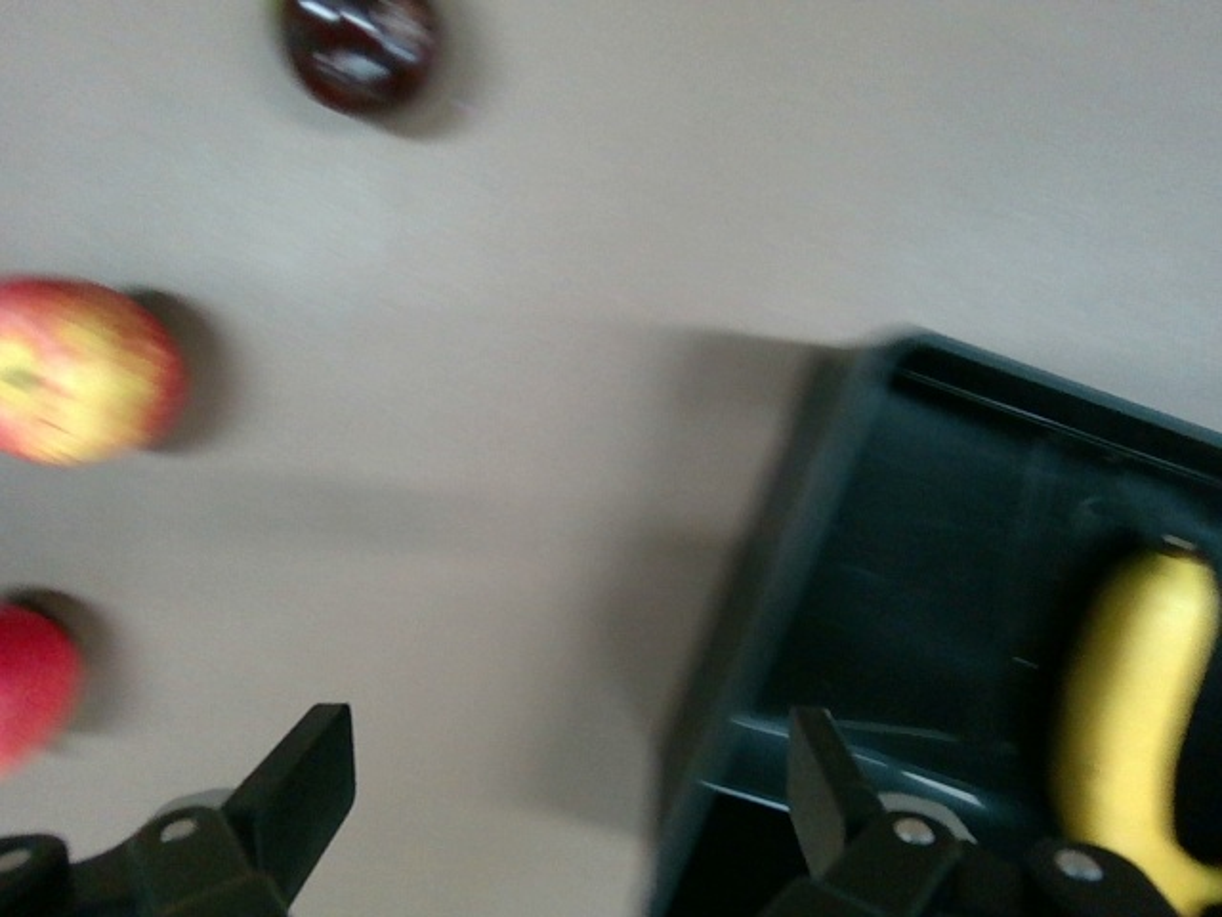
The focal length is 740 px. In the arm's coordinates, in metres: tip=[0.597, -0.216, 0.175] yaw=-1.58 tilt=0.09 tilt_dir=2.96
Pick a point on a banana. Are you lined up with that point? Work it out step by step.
Banana: pixel (1135, 673)
Going straight down, the gripper lands at: (601, 532)
Gap right in the image: about 0.227 m
Gap up in the image: about -0.056 m
Image right, in the arm's axes = (cos(yaw), sin(yaw)) = (cos(-1.58), sin(-1.58)) = (-0.009, -1.000)
Image up, in the arm's axes = (-sin(yaw), cos(yaw)) = (1.000, -0.009)
Move = gap right * image right + gap up * image up = 0.227 * (-0.009, -1.000) + (-0.056) * (1.000, -0.009) = (-0.058, -0.226) m
Goal = tip + move = (0.597, -0.216) + (-0.058, -0.226) = (0.539, -0.442) m
Distance to move = sqrt((-0.058)^2 + (-0.226)^2) = 0.233 m
Lined up (within 0.02 m)? 0.233 >= 0.02, so no
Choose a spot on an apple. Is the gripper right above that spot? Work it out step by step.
Apple: pixel (90, 367)
Going straight down, the gripper lands at: (601, 532)
Gap right in the image: about -0.183 m
Gap up in the image: about 0.080 m
Image right, in the arm's axes = (cos(yaw), sin(yaw)) = (cos(-1.58), sin(-1.58)) = (-0.009, -1.000)
Image up, in the arm's axes = (-sin(yaw), cos(yaw)) = (1.000, -0.009)
Move = gap right * image right + gap up * image up = -0.183 * (-0.009, -1.000) + 0.080 * (1.000, -0.009) = (0.082, 0.182) m
Goal = tip + move = (0.597, -0.216) + (0.082, 0.182) = (0.679, -0.034) m
Distance to move = sqrt(0.082^2 + 0.182^2) = 0.200 m
Lined up (within 0.02 m)? 0.200 >= 0.02, so no
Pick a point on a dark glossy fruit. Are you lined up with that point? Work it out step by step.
Dark glossy fruit: pixel (363, 56)
Going straight down, the gripper lands at: (601, 532)
Gap right in the image: about -0.077 m
Gap up in the image: about 0.185 m
Image right, in the arm's axes = (cos(yaw), sin(yaw)) = (cos(-1.58), sin(-1.58)) = (-0.009, -1.000)
Image up, in the arm's axes = (-sin(yaw), cos(yaw)) = (1.000, -0.009)
Move = gap right * image right + gap up * image up = -0.077 * (-0.009, -1.000) + 0.185 * (1.000, -0.009) = (0.186, 0.075) m
Goal = tip + move = (0.597, -0.216) + (0.186, 0.075) = (0.783, -0.141) m
Distance to move = sqrt(0.186^2 + 0.075^2) = 0.201 m
Lined up (within 0.02 m)? 0.201 >= 0.02, so no
